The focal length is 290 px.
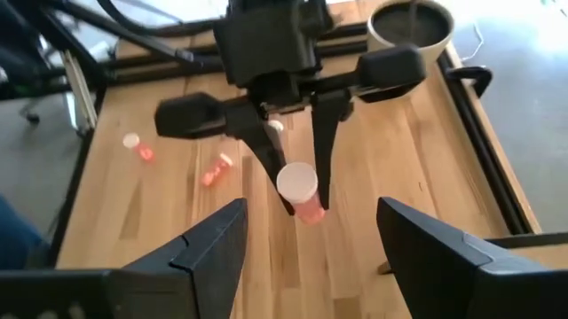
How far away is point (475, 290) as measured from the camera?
60mm

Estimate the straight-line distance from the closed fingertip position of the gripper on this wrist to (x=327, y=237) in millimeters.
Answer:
367

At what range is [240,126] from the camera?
0.209 m

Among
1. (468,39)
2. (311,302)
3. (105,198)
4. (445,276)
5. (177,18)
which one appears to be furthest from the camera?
(468,39)

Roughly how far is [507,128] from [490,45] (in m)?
0.604

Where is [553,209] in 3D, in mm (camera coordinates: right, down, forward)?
(1148, 216, 1242)

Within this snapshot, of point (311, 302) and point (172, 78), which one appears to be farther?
point (172, 78)

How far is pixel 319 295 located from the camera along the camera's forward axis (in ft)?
1.379

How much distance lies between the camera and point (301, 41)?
0.603 ft

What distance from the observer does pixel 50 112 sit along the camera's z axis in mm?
1781

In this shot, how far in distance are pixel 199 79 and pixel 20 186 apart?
1580mm

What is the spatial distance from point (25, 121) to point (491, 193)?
2.385 m

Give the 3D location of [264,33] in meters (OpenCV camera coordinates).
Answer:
(-0.016, -0.080, 0.181)

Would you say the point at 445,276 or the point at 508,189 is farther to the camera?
the point at 508,189

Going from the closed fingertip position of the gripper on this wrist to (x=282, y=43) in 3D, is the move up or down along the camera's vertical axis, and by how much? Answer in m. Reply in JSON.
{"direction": "up", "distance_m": 0.092}

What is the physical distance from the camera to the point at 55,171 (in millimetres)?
1570

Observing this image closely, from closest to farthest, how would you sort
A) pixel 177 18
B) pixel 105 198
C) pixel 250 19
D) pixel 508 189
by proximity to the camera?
pixel 250 19
pixel 508 189
pixel 105 198
pixel 177 18

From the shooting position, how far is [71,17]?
53.2cm

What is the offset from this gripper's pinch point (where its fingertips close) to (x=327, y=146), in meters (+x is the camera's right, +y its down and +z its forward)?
(0.018, -0.029, 0.112)

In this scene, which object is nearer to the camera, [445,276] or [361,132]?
[445,276]

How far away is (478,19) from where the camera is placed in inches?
72.05

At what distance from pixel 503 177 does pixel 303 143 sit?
0.334 meters

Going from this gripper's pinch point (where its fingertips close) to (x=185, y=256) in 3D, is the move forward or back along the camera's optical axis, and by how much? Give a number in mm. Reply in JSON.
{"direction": "back", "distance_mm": 47}

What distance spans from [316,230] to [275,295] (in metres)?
0.115

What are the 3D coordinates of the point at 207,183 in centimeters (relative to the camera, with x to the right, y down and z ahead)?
(-14.9, 4.3, 51.7)

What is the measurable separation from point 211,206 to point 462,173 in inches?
17.13

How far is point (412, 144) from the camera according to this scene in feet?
1.707
